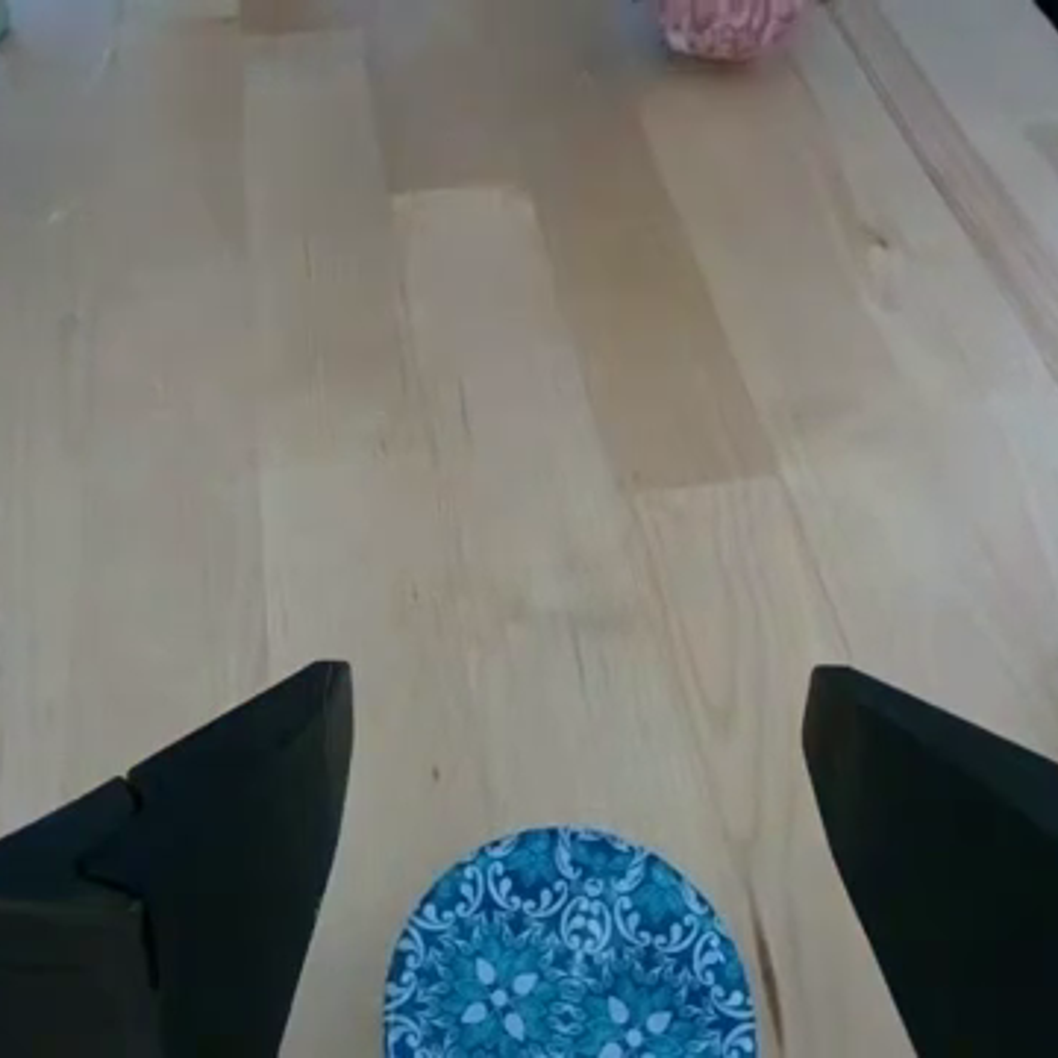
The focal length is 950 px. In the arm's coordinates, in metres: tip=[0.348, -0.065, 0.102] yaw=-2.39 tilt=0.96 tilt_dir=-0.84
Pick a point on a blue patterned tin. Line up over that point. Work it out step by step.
Blue patterned tin: pixel (571, 947)
Where the gripper would land: (534, 879)
Offset right in the picture ≈ 0.006 m
Offset up in the picture ≈ -0.011 m
Picture right, in the arm's axes = (cos(yaw), sin(yaw)) = (cos(-2.39), sin(-2.39)) = (-0.731, -0.683)
Picture up, in the arm's axes = (-sin(yaw), cos(yaw)) = (0.683, -0.731)
Move = offset right × picture right + offset up × picture up = 0.006 × (-0.731, -0.683) + (-0.011) × (0.683, -0.731) = (-0.012, 0.004) m
New position = tip + move = (0.348, -0.065) + (-0.012, 0.004) = (0.336, -0.061) m
Distance to move = √((-0.012)² + 0.004²) = 0.013 m
Lined up before the move (within 0.02 m)? 0.013 < 0.02, so yes
